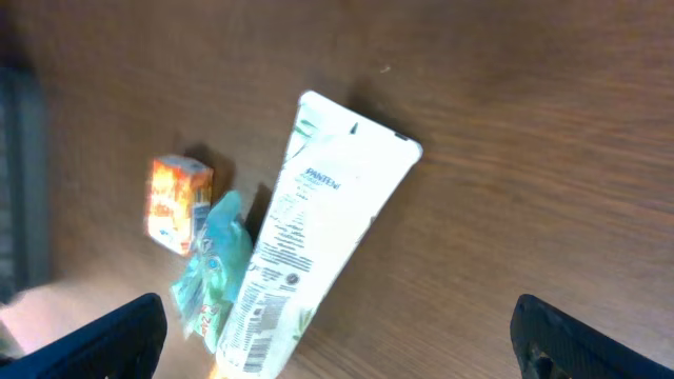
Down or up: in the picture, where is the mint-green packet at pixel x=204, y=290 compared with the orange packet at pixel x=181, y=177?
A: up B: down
B: down
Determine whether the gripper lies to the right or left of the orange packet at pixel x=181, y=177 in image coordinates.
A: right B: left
A: right
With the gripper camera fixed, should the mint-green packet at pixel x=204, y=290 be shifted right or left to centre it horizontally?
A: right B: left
A: right
